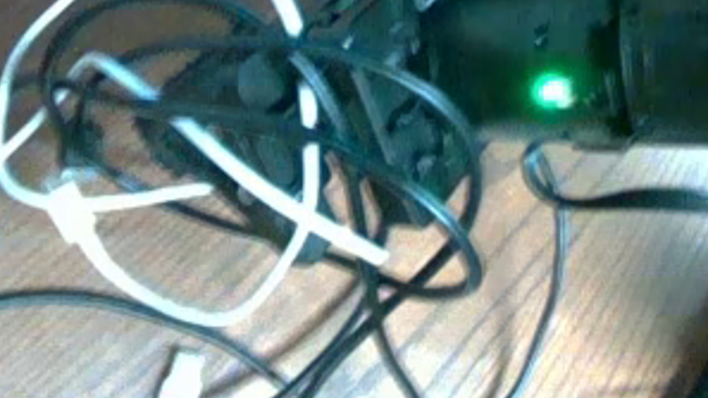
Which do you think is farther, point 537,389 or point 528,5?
point 537,389

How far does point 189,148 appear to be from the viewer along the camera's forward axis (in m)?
0.247

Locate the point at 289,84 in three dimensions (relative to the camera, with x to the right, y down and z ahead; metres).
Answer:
(-0.016, -0.030, 0.202)

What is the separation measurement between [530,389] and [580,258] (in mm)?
78

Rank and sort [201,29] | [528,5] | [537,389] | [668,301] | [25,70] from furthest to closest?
[668,301] > [537,389] > [201,29] > [25,70] > [528,5]

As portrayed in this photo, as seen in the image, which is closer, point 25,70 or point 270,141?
point 270,141

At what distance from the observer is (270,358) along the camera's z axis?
0.348 m

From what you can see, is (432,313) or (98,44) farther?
(432,313)

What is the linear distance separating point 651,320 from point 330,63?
0.311 m

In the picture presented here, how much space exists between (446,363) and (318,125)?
0.210 meters

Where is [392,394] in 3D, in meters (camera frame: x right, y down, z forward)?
(0.018, 0.091, 0.365)

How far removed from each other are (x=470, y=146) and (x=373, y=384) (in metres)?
0.183

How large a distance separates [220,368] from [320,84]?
0.183 m

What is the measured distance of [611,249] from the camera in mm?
431

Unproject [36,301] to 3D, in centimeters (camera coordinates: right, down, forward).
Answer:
(-12.6, 4.1, 31.6)

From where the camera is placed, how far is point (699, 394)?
42.2 centimetres

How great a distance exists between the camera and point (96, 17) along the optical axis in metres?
0.347

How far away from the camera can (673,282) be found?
1.454 ft

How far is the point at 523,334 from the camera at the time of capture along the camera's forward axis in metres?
0.398

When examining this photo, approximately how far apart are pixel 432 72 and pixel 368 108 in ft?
0.073

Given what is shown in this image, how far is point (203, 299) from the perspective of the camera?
34.2 cm

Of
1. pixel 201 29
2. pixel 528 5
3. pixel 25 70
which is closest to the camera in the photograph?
pixel 528 5

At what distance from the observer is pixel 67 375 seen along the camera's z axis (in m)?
0.316
